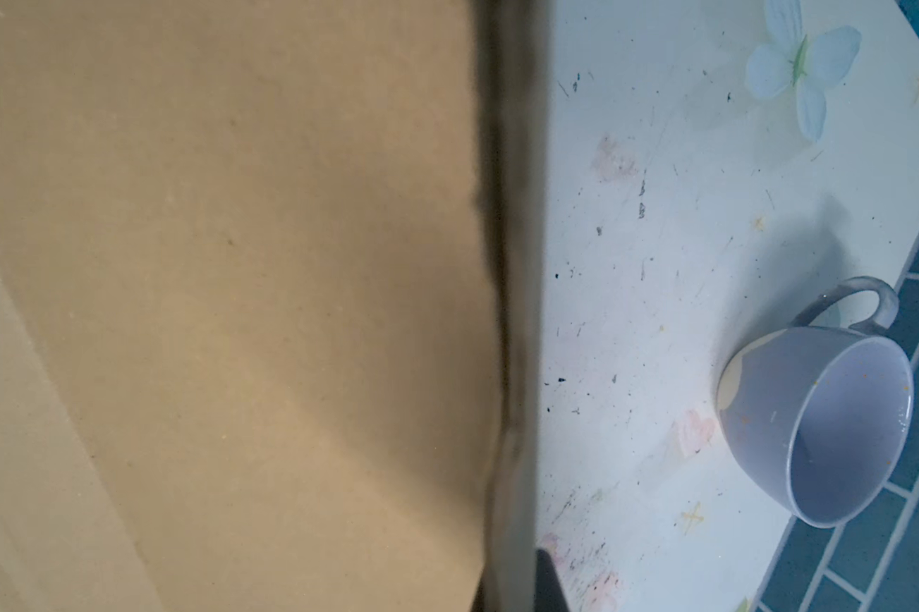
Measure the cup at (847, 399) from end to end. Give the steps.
Actual span ≈ 12.4 cm
Endpoints: (742, 469), (908, 360)
Span in pixels = √((908 − 742)² + (469 − 360)²) = 199 px
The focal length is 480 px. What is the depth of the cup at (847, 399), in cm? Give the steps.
Depth = focal length × actual span / span in pixels = 480 × 12.4 / 199 = 29.9 cm
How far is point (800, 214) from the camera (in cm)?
35.8
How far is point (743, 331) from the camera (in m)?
0.355
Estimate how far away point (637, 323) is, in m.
0.313
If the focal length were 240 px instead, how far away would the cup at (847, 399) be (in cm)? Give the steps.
Depth = focal length × actual span / span in pixels = 240 × 12.4 / 199 = 15.0 cm
